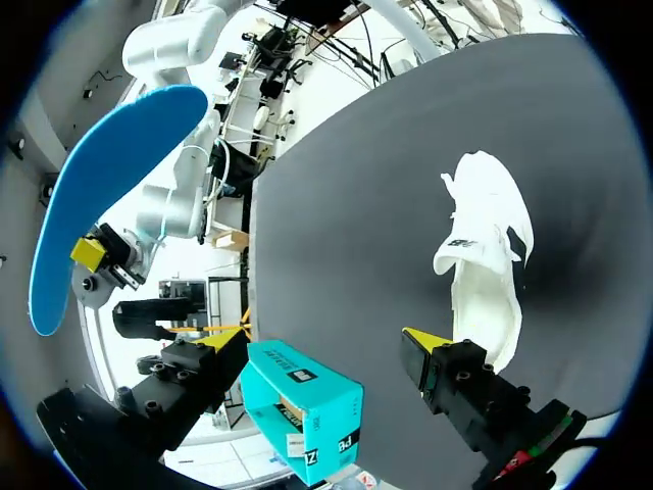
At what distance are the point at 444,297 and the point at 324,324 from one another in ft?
1.00

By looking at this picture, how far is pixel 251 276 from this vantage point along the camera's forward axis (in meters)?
0.93

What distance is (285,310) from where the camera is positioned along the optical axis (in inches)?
26.16

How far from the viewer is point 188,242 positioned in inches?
100.93

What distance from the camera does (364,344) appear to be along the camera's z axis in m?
0.41

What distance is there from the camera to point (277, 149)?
2.69 meters

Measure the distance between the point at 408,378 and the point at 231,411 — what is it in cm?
375.1

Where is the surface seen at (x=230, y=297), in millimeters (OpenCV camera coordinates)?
(-1424, 710, 2977)

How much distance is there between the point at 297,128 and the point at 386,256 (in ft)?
8.04

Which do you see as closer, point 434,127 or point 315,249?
point 434,127

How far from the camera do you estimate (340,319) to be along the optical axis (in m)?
0.47

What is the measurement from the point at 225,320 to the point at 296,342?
2.79m

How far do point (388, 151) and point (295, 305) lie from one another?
0.48 m

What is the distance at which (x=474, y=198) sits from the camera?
0.19 metres

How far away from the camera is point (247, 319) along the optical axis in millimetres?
2296

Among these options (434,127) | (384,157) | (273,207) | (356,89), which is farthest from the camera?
(356,89)

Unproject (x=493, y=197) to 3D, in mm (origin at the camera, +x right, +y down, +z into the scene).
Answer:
(187, -59, 180)

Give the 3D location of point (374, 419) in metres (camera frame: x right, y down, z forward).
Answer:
(0.110, 0.368, 0.355)

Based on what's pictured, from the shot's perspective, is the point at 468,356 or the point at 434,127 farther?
the point at 434,127

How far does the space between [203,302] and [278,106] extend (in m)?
3.12

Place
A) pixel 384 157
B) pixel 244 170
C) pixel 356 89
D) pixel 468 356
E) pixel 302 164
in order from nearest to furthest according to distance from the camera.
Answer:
pixel 468 356 → pixel 384 157 → pixel 302 164 → pixel 356 89 → pixel 244 170

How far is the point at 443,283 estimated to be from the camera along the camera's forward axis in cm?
29.1
